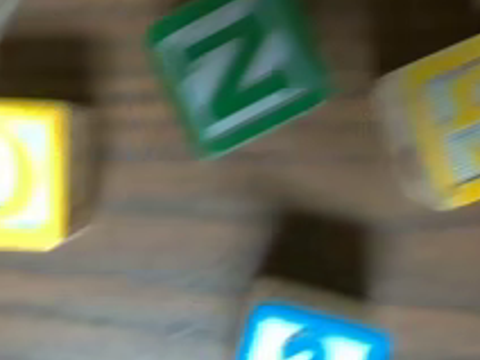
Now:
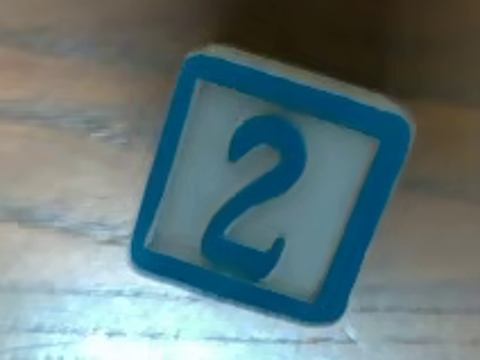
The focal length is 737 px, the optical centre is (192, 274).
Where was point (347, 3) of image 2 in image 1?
[338, 250]
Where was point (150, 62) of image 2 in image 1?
[214, 287]
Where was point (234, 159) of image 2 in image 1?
[285, 358]
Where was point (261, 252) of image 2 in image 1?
out of view
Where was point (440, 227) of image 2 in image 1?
out of view
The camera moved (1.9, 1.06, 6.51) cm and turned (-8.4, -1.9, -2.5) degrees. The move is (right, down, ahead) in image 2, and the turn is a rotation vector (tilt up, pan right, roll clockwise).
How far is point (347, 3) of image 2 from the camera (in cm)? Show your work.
Match in image 1: (338, 250)
Lens distortion: small
Corrected for the turn = (338, 250) rotated by (8.4, 1.9, 2.5) degrees = (369, 147)
Parallax in y = 147 − 3 = 144 px
Pixels from centre = 147 − 274 = -127 px
Depth = (focal length × move down − pixels from centre × move ahead) ÷ parallax = (737 × 1.06 − (-127) × 6.51) ÷ 144 = (781.22 − (-826.77)) ÷ 144 = 1607.99 ÷ 144 = 11.2 cm
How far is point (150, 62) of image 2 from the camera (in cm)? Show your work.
Match in image 1: (214, 287)
Lens distortion: small
Corrected for the turn = (214, 287) rotated by (8.4, 1.9, 2.5) degrees = (241, 180)
Parallax in y = 180 − 62 = 118 px
Pixels from centre = 180 − 274 = -94 px
Depth = (focal length × move down − pixels from centre × move ahead) ÷ parallax = (737 × 1.06 − (-94) × 6.51) ÷ 118 = (781.22 − (-611.94)) ÷ 118 = 1393.16 ÷ 118 = 11.8 cm
